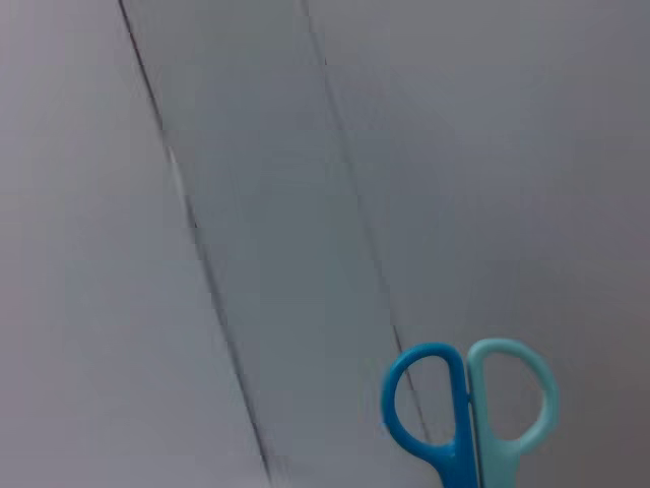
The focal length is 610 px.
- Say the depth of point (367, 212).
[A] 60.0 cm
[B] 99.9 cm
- [A] 60.0 cm
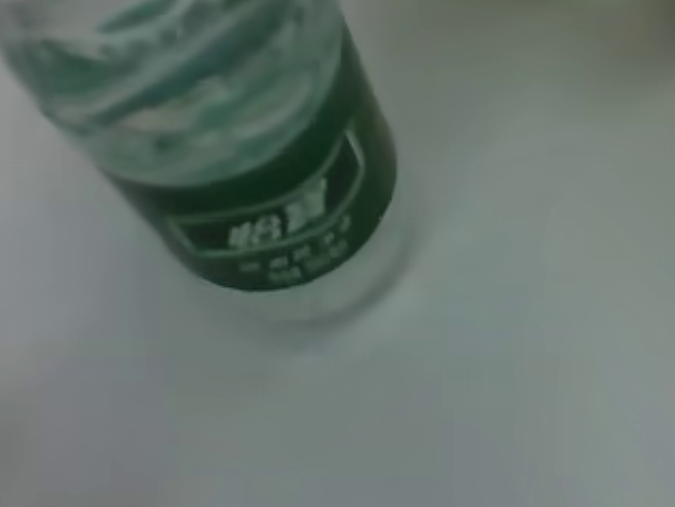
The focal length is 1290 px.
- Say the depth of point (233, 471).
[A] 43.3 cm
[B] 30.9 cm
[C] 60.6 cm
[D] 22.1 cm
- [B] 30.9 cm
